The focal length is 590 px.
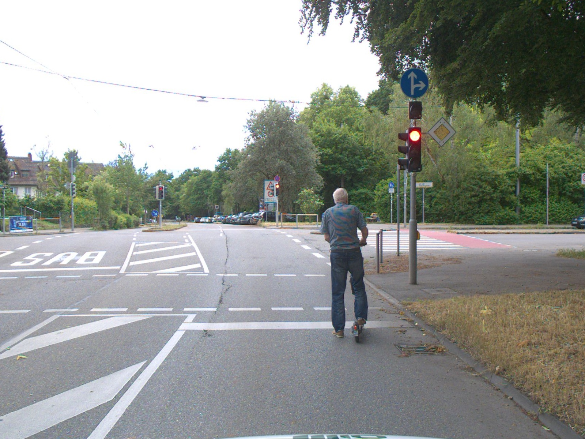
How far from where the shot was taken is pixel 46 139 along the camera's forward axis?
77.4 m

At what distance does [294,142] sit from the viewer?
169ft

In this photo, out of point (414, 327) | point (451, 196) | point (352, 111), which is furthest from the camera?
point (352, 111)

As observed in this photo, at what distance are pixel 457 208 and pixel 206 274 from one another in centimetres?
3192

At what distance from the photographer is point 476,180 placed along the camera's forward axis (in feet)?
138

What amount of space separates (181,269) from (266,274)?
92.1 inches

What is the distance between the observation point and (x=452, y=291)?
1078cm

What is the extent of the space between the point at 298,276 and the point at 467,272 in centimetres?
401

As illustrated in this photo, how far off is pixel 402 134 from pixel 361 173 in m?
16.7

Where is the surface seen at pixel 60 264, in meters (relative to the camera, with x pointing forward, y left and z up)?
(16.58, 6.44, -1.19)

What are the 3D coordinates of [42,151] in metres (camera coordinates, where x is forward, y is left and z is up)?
(76.47, 32.03, 8.30)

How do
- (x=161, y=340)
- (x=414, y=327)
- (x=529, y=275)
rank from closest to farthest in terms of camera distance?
(x=161, y=340) → (x=414, y=327) → (x=529, y=275)

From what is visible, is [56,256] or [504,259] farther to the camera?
[56,256]

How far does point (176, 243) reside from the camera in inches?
951

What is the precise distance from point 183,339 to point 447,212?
1508 inches

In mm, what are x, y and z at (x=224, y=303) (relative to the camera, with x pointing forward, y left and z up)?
(9968, 1144, -1350)

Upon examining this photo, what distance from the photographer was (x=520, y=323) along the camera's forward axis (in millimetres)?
6571

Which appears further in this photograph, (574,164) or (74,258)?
(574,164)

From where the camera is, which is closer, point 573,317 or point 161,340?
point 573,317

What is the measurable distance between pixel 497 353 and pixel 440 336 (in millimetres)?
1759

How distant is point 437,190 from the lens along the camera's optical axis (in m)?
44.3

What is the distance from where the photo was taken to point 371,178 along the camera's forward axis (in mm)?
72753

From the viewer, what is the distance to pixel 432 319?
7916 millimetres
